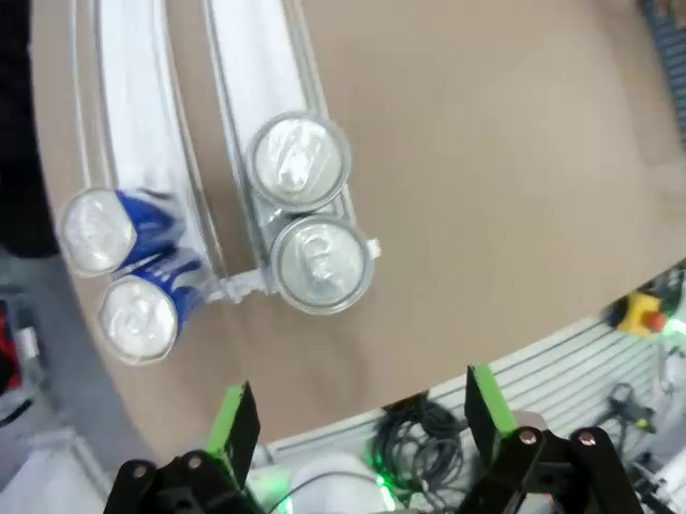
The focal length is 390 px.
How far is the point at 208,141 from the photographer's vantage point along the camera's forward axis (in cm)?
31.2

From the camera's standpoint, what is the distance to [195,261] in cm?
29.5

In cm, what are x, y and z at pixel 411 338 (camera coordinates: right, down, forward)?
(6.1, 6.2, 38.1)

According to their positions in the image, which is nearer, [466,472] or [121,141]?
[121,141]

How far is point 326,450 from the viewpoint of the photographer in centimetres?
52.5

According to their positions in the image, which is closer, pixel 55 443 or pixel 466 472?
pixel 466 472

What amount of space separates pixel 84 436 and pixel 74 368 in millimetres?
301

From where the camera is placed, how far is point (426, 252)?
0.370m

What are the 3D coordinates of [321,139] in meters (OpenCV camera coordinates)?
(-0.015, -0.071, 0.192)

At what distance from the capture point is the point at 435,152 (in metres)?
0.357

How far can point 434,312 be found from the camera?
0.382 meters

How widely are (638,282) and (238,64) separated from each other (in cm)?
56.1

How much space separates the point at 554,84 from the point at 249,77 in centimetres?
34.1

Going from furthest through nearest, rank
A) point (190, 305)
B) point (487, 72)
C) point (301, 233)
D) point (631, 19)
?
1. point (631, 19)
2. point (487, 72)
3. point (190, 305)
4. point (301, 233)

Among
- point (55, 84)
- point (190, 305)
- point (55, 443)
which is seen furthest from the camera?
point (55, 443)

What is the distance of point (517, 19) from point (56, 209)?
534 millimetres

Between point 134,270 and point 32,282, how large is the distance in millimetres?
1335

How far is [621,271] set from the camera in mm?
430

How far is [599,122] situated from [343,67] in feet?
1.078

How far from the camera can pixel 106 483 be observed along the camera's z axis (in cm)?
122.6

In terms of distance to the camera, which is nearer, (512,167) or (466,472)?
(512,167)

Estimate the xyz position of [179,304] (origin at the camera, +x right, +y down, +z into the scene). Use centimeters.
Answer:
(-9.9, 1.6, 20.9)

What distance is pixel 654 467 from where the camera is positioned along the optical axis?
676 millimetres
